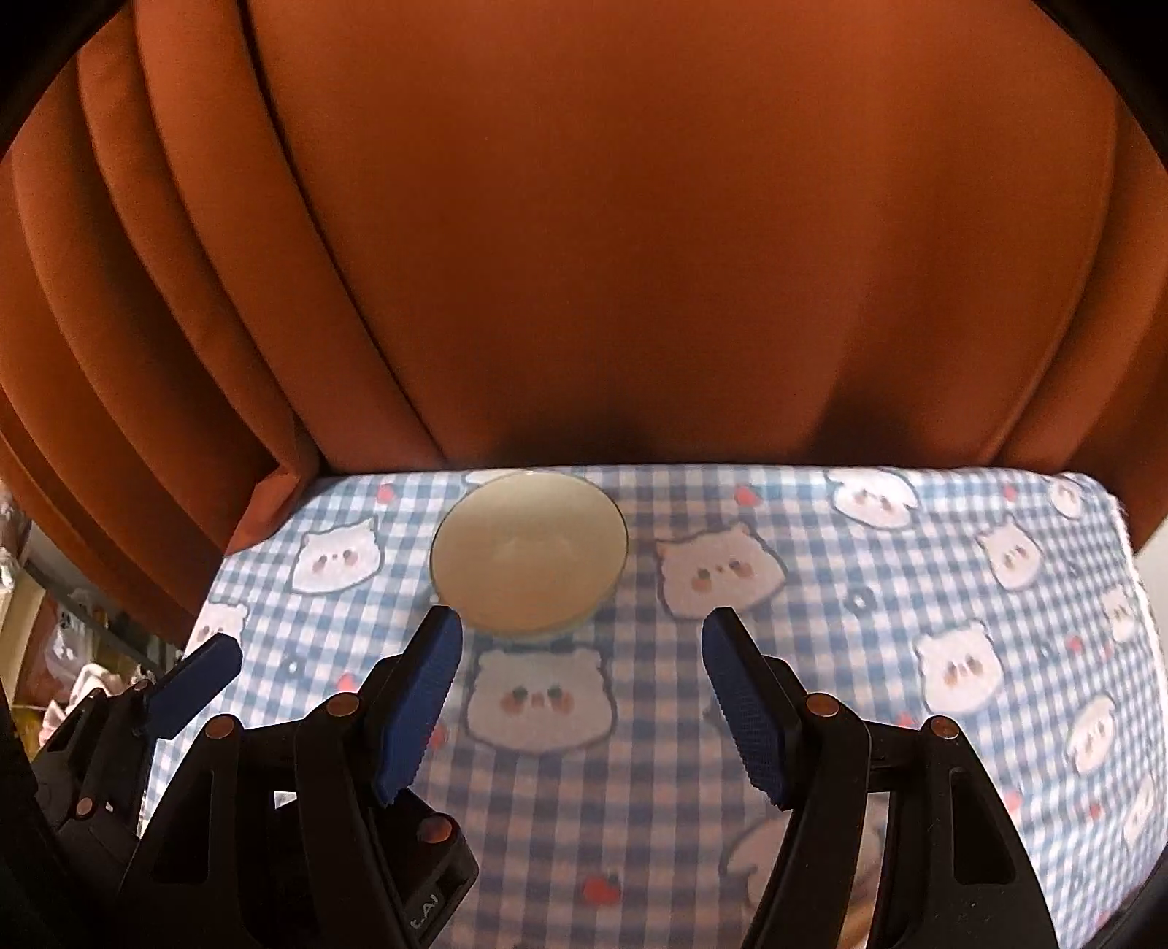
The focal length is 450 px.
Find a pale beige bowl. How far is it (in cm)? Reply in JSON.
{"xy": [533, 548], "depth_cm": 31.9}
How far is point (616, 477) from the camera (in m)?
0.395
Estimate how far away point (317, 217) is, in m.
0.210
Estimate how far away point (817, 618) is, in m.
0.293
